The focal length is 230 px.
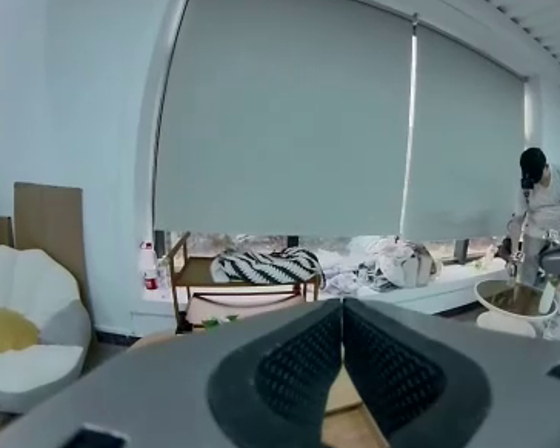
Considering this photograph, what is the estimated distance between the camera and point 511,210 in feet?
5.715

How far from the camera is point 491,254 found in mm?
1790

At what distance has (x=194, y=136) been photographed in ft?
4.572

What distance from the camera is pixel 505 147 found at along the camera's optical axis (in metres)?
1.565

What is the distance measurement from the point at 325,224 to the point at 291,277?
0.615 meters

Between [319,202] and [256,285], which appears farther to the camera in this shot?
[319,202]

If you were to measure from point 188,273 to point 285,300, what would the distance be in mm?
570

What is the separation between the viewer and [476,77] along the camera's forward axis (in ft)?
4.513

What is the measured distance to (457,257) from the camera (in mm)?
1881

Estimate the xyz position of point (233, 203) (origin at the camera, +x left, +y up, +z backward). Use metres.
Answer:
(0.297, 0.122, -1.501)

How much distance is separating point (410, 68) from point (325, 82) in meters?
0.730

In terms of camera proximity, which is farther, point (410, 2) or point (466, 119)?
point (466, 119)

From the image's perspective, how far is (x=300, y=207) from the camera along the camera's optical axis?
153.5cm

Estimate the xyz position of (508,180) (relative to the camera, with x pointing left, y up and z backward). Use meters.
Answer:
(-2.352, 0.383, -1.655)

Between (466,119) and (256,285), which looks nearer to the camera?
(256,285)

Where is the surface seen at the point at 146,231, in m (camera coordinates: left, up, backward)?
(0.831, -0.063, -1.444)

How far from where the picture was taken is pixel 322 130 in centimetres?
142.5

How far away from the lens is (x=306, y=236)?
1590 millimetres

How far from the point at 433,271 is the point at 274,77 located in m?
1.800

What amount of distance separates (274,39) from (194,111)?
0.697 metres

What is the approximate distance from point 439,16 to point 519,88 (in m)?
1.438
